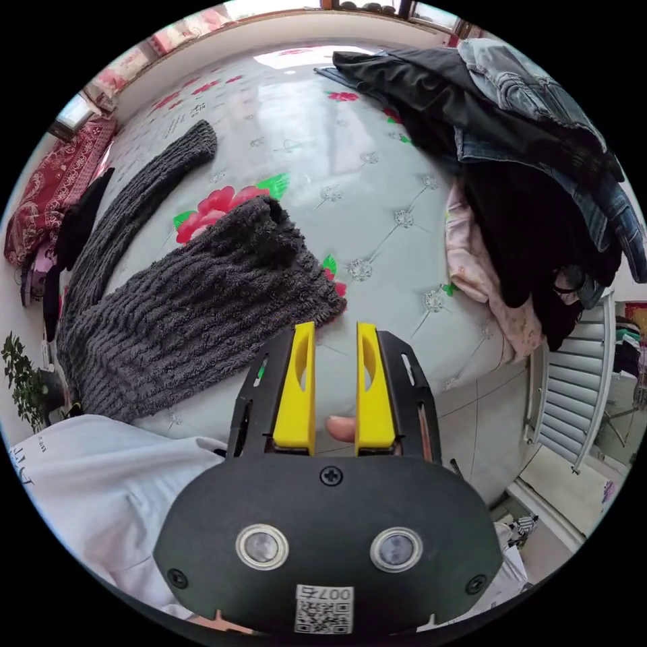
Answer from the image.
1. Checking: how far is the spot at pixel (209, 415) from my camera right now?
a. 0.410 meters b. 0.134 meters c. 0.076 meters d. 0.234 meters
d
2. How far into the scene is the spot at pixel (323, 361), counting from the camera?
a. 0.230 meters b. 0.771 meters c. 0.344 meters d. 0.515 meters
a
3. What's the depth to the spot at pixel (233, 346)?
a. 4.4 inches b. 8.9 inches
b
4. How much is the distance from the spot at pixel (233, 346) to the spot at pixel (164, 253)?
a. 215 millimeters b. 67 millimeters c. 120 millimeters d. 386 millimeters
a
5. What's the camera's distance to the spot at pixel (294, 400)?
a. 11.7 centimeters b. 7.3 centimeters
b
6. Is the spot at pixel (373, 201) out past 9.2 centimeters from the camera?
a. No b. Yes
b
